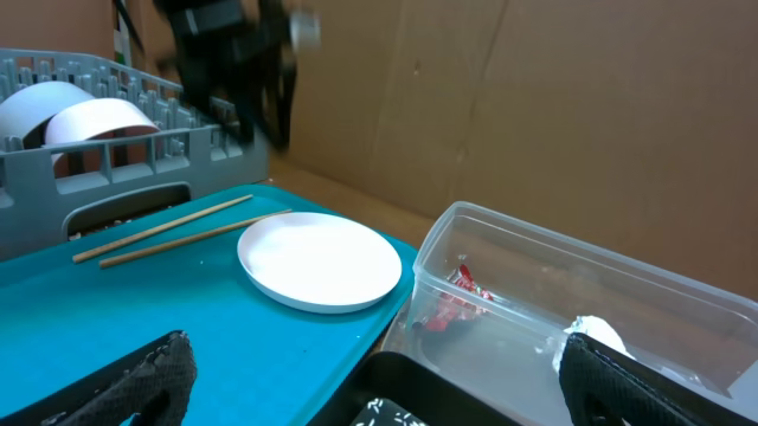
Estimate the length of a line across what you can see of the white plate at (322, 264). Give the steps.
Real size ≈ 17.8 cm
Edge pixels: (242, 263), (400, 263)
Size in the image = 400 − 242 = 158 px
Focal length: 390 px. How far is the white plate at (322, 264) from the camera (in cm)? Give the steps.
Depth = focal length × real size ÷ size in the image = 390 × 17.8 ÷ 158 = 43.9 cm
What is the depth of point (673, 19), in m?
0.442
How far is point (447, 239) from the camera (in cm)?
41.0
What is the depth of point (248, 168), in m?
0.606
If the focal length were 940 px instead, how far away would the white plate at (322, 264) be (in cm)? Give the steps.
Depth = focal length × real size ÷ size in the image = 940 × 17.8 ÷ 158 = 105.9 cm
